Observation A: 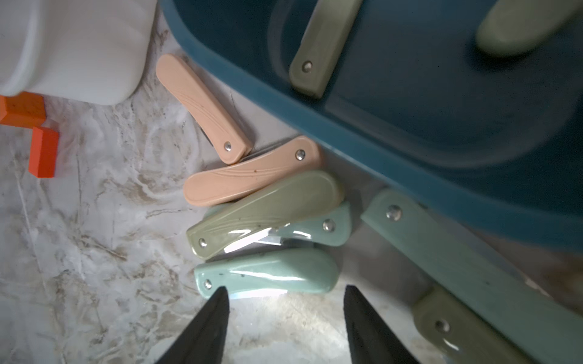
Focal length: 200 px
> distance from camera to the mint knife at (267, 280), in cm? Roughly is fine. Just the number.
12
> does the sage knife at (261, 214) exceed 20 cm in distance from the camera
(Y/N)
N
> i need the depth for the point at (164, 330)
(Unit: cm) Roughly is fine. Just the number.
17
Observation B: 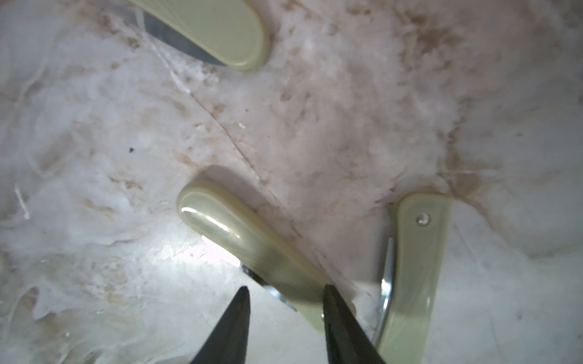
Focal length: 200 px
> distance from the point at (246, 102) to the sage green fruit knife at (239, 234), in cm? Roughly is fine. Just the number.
5
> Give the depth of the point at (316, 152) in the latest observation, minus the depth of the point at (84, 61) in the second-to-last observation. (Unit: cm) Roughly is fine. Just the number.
-4
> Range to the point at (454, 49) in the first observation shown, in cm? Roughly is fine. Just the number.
9
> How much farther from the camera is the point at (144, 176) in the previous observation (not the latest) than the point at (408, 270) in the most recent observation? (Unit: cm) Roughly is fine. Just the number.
8
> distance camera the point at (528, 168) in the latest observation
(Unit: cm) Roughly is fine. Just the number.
9
